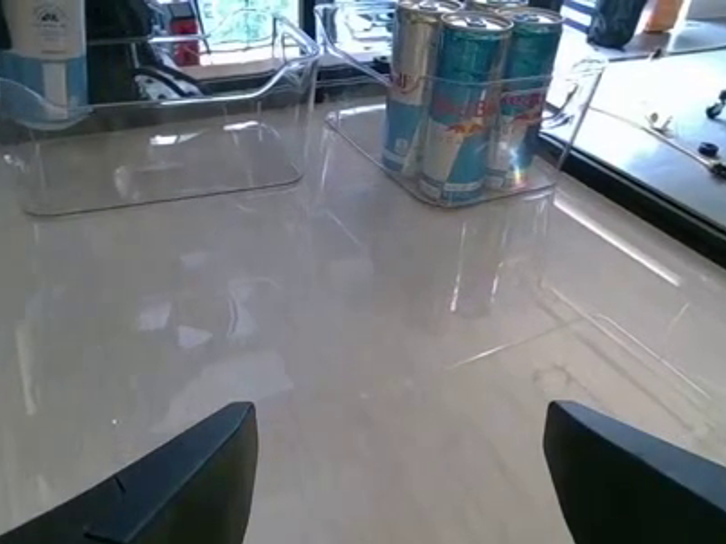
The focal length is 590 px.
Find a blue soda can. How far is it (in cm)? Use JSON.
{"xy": [476, 33], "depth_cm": 40.6}
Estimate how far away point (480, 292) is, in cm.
40.5
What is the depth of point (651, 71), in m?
4.111
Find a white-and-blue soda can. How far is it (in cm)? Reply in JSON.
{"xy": [44, 92], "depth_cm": 42.4}
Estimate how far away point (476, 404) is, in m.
0.325
